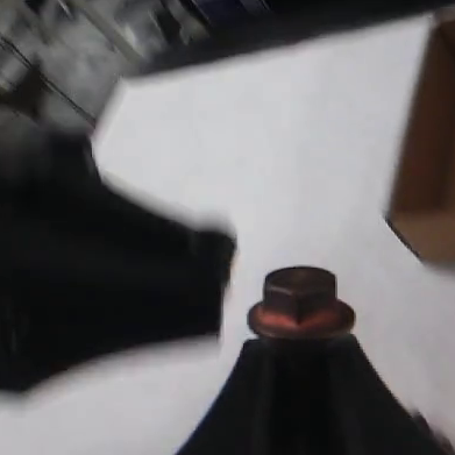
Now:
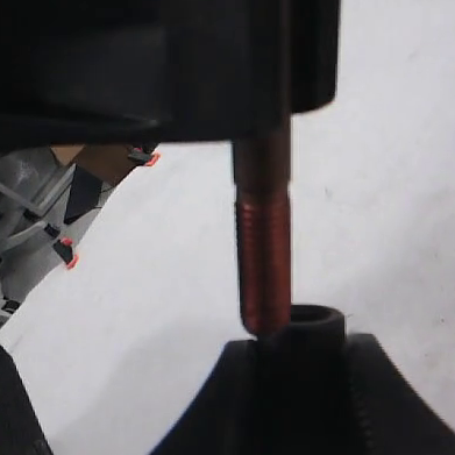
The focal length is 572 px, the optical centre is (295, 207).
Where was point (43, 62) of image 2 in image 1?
moved
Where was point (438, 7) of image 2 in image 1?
[323, 224]
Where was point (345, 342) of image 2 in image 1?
on the gripper
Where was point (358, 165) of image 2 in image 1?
hidden
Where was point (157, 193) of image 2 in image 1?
[77, 421]
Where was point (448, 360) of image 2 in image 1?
out of view
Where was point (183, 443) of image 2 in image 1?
on the gripper
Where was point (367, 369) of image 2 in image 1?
on the gripper
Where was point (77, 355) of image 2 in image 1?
out of view
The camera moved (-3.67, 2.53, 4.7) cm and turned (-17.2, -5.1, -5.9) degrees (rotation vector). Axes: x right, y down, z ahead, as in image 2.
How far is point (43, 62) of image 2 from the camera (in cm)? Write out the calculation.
Same point in image 1: it moved, so can't triangulate
Depth ≈ 8.1 cm
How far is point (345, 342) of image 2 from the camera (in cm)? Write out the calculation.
Same point in image 1: it moves with the camera, so can't triangulate
Depth ≈ 11.0 cm
